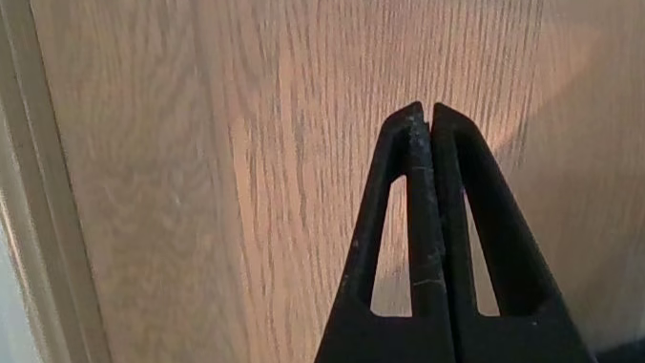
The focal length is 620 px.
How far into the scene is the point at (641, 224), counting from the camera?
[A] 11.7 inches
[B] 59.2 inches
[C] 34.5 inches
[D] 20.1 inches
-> D
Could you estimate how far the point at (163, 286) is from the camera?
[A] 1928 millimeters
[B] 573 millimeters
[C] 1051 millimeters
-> B
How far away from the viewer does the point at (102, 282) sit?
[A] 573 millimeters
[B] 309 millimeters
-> A
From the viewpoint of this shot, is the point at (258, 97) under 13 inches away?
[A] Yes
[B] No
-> B
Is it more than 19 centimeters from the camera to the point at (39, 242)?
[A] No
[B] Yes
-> B
